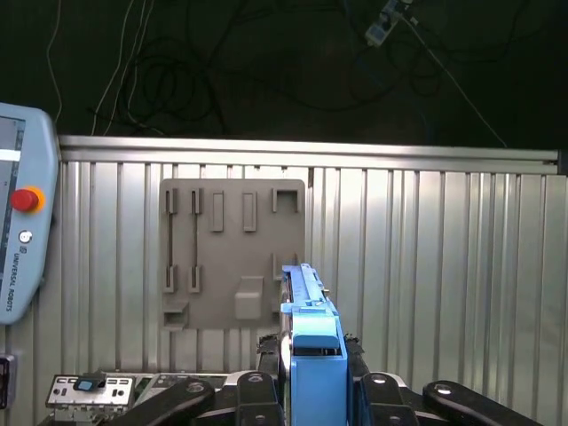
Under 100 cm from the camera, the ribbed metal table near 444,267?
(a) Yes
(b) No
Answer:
a
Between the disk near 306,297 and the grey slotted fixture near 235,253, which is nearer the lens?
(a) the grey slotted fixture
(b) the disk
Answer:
b
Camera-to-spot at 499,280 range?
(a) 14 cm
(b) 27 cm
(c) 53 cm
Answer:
c
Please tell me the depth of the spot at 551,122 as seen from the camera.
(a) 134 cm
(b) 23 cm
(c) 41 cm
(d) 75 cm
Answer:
a
